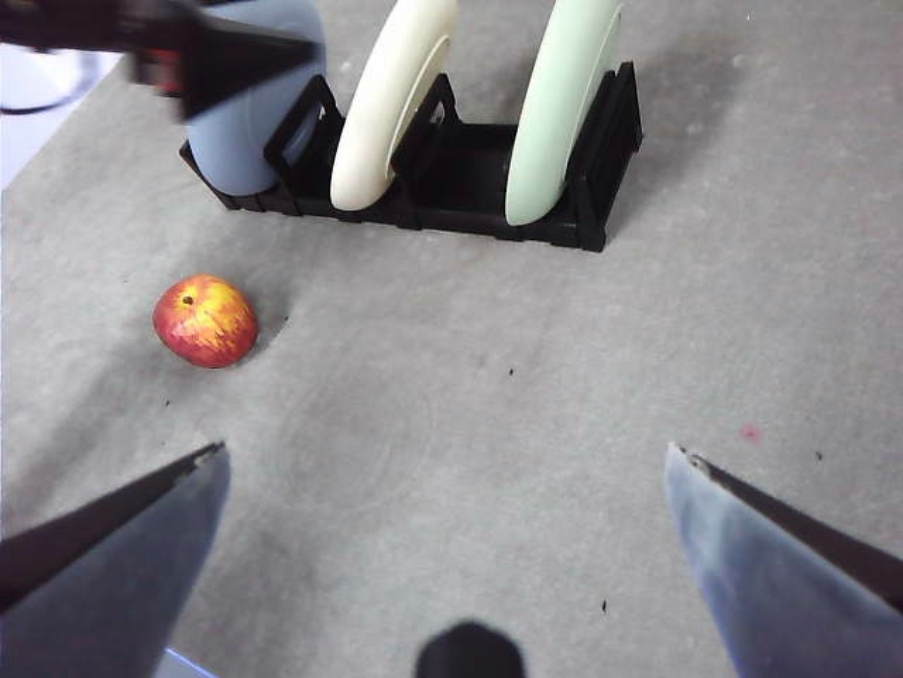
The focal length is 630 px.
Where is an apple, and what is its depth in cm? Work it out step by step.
Position in the image: (205, 318)
Edge pixels: (171, 287), (241, 357)
Size in pixels = √((241 - 171)² + (357 - 287)²) = 99 px
Physical size ≈ 7.8 cm
Depth = focal length · physical size / size in pixels = 630 · 7.8 / 99 = 49.6 cm
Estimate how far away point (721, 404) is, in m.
0.397
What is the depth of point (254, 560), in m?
0.440
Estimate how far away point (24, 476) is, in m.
0.549
